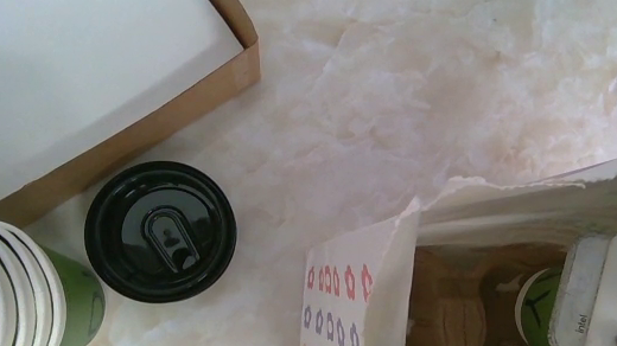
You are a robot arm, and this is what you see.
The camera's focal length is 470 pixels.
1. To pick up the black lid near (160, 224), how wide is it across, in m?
0.090 meters.
